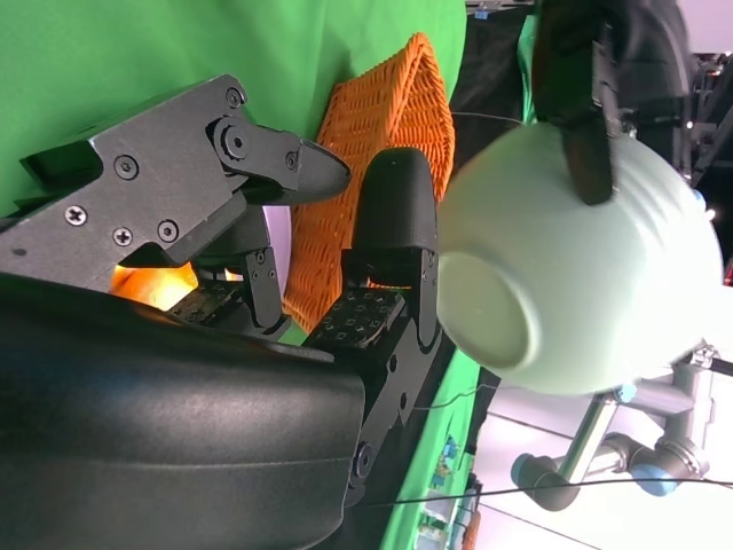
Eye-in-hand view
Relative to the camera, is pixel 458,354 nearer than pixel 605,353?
no
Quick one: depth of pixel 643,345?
about 26.5 centimeters
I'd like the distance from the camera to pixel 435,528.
about 86.2 centimeters
